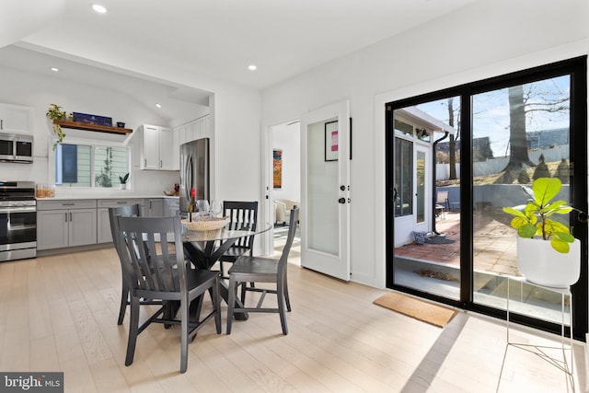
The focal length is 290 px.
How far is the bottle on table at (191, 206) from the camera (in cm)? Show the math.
Edge pixels: (194, 187), (190, 221)
Actual size ≈ 30.5 cm
Size in pixels = √((194 − 190)² + (221 − 187)²) = 34 px
Depth = focal length × actual size / size in pixels = 290 × 30.5 / 34 = 260.1 cm
